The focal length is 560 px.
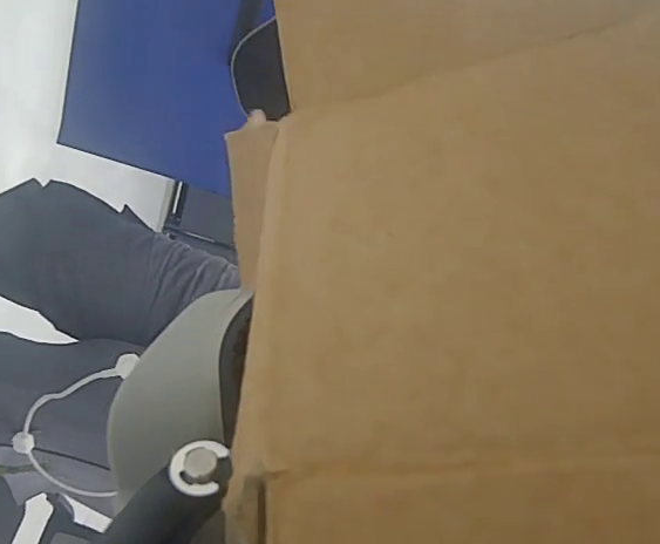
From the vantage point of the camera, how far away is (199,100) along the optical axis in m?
0.632

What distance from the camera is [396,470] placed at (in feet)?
0.216

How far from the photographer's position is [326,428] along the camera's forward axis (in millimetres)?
70

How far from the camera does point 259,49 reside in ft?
0.745

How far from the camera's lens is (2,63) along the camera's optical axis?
0.390 m

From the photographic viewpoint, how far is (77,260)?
0.872 meters

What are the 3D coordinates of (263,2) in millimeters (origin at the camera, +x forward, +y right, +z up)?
(596, -68, 270)

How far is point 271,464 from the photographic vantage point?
0.066 m

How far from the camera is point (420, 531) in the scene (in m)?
0.061

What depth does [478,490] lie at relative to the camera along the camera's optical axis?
6.4 cm
